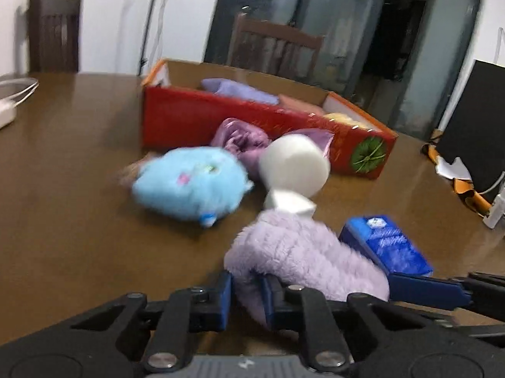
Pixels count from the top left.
If the aim is to nudge the blue plush so it ends up nearer the round white sponge, should the gripper contact the blue plush on its right or left side from the camera's perspective? left
Reading this image like a line of Arabic text, which would you reach first, the blue plush or the round white sponge? the round white sponge
